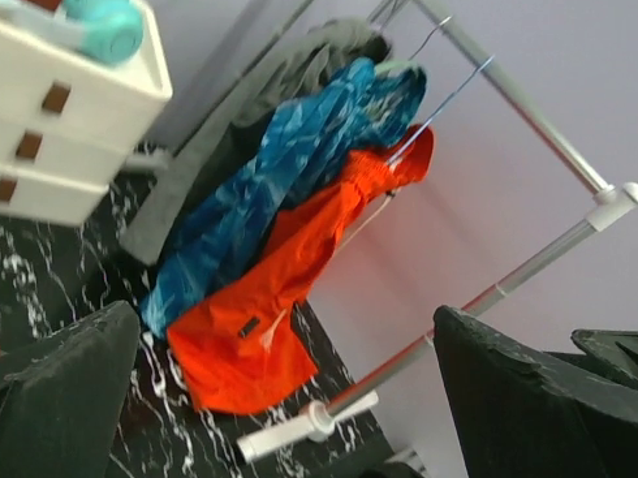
In this image, the depth of pixel x=64, y=309 is roughly 0.63 m.
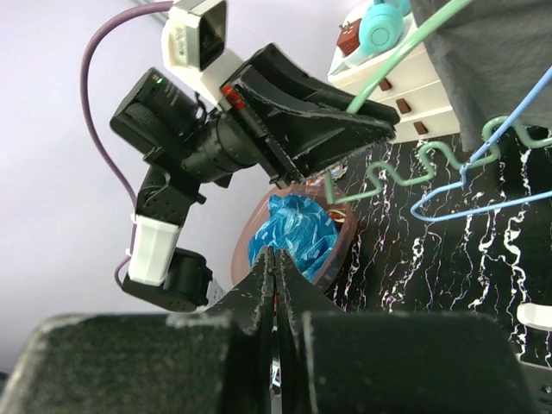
In this image, the depth of pixel x=499, y=179 is roughly 0.62 m.
